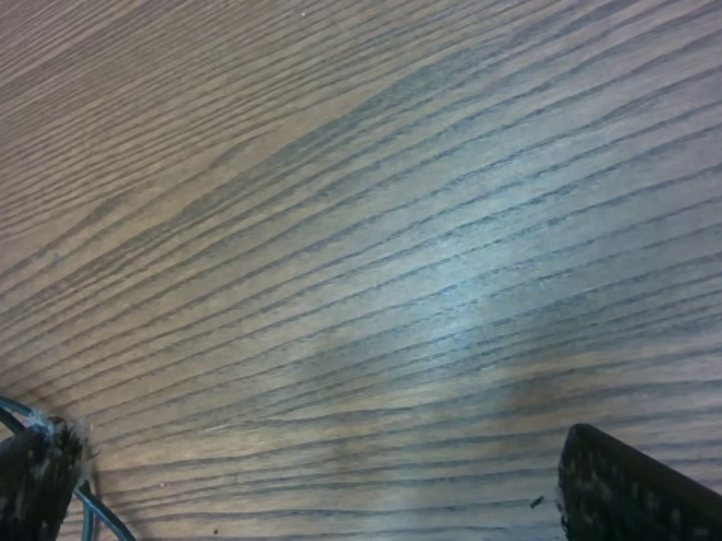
[request] Give me the range from the camera to the spot at pixel (178, 350).
Options: 21.4 centimeters | 13.0 centimeters
[reply] 21.4 centimeters
[request] The spot at pixel (435, 365): more than 12 centimeters from the lens or not?
Options: No | Yes
[reply] Yes
[request] The spot at pixel (573, 356) is how far from the spot at pixel (594, 36)?
Options: 11.4 centimeters | 7.5 centimeters
[reply] 11.4 centimeters
[request] Estimate depth: the spot at pixel (334, 447).
Options: 18.9 centimeters | 8.7 centimeters | 12.8 centimeters
[reply] 18.9 centimeters
[request] Which is closer: the spot at pixel (59, 513), the spot at pixel (573, 356)?
Options: the spot at pixel (573, 356) | the spot at pixel (59, 513)
[reply] the spot at pixel (59, 513)
